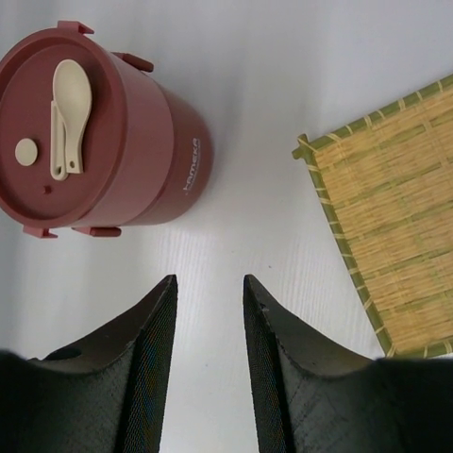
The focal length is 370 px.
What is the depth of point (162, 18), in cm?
41.8
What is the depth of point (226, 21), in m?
0.387
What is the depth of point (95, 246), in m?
0.461
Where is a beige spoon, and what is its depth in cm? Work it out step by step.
Pixel: (71, 82)
Endpoints: (72, 60), (72, 173)
Apparent span = 173 − 60 = 113 px
Physical span ≈ 7.5 cm
Depth = focal length × physical span ÷ apparent span = 370 × 7.5 ÷ 113 = 24.6 cm
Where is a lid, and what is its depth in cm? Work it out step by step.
Pixel: (16, 106)
Endpoints: (46, 29), (57, 226)
Apparent span = √((57 − 46)² + (226 − 29)²) = 197 px
Physical span ≈ 14.3 cm
Depth = focal length × physical span ÷ apparent span = 370 × 14.3 ÷ 197 = 26.9 cm
